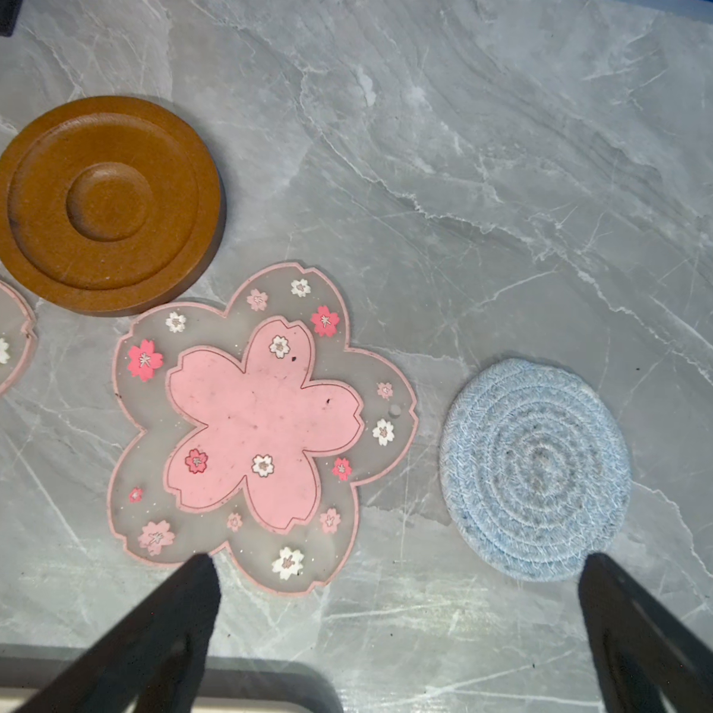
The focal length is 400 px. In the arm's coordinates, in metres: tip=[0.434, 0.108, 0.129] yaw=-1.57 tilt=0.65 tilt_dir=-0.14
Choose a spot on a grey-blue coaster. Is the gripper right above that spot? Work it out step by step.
Grey-blue coaster: at (532, 447)
Spot straight below the gripper: (370, 492)
Gap right in the picture ≈ 0.088 m
Gap up in the picture ≈ 0.020 m
Picture right, in the arm's axes = (cos(yaw), sin(yaw)) = (cos(-1.57), sin(-1.57)) = (0.001, -1.000)
Picture up, in the arm's axes = (-sin(yaw), cos(yaw)) = (1.000, 0.001)
Move = gap right × picture right + gap up × picture up = 0.088 × (0.001, -1.000) + 0.020 × (1.000, 0.001) = (0.020, -0.088) m
Target = tip + move = (0.434, 0.108) + (0.020, -0.088) = (0.454, 0.020) m
Length of the move = √(0.020² + (-0.088)²) = 0.090 m
Lined up (within 0.02 m)? 0.090 ≥ 0.02, so no
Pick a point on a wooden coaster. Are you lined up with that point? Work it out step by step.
Wooden coaster: at (104, 191)
Spot straight below the gripper: (370, 492)
Gap right in the picture ≈ -0.142 m
Gap up in the picture ≈ 0.146 m
Picture right, in the arm's axes = (cos(yaw), sin(yaw)) = (cos(-1.57), sin(-1.57)) = (0.001, -1.000)
Picture up, in the arm's axes = (-sin(yaw), cos(yaw)) = (1.000, 0.001)
Move = gap right × picture right + gap up × picture up = -0.142 × (0.001, -1.000) + 0.146 × (1.000, 0.001) = (0.146, 0.142) m
Target = tip + move = (0.434, 0.108) + (0.146, 0.142) = (0.580, 0.250) m
Length of the move = √(0.146² + 0.142²) = 0.204 m
Lined up (within 0.02 m)? 0.204 ≥ 0.02, so no
